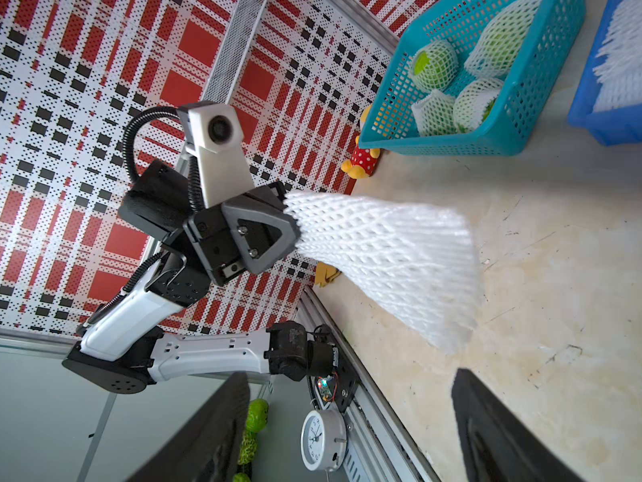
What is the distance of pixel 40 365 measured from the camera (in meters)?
0.735

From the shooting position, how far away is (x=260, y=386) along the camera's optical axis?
0.867 metres

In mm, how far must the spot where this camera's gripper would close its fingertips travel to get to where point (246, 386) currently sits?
37

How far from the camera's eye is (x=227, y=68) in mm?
647

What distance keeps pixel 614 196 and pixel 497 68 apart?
24.3 centimetres

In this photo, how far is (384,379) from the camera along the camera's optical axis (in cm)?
43.7

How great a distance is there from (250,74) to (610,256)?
0.766 metres

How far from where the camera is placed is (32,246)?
62.7 cm

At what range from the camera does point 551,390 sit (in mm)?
240

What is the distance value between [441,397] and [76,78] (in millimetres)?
860

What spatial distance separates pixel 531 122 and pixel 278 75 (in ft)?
2.003

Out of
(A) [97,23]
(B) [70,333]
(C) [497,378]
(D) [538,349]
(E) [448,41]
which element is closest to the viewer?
(D) [538,349]

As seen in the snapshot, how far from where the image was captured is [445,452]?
313mm

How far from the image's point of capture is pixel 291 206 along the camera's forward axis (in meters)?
0.205

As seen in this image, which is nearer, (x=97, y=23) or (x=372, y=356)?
(x=372, y=356)

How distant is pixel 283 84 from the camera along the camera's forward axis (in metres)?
0.728

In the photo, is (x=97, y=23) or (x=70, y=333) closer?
(x=97, y=23)

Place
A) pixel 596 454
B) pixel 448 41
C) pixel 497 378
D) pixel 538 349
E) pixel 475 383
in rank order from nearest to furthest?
1. pixel 475 383
2. pixel 596 454
3. pixel 538 349
4. pixel 497 378
5. pixel 448 41

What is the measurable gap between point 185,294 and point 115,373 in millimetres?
206

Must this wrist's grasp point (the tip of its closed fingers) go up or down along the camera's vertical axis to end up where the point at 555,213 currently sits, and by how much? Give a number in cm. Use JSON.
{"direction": "up", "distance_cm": 7.8}

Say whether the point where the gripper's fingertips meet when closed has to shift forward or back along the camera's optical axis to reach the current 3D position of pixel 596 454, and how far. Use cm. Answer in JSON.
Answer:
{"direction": "forward", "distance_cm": 10.7}

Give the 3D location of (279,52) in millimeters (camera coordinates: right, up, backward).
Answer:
(-106, 457, -708)

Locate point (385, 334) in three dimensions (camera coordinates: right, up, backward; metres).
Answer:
(0.116, -0.153, -0.469)

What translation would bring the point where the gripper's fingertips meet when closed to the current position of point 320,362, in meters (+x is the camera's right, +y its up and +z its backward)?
(-0.008, -0.173, -0.443)

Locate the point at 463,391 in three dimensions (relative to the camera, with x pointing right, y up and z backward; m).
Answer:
(0.051, -0.050, -0.093)

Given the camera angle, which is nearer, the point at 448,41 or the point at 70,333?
the point at 448,41

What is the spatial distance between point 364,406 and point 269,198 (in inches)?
15.27
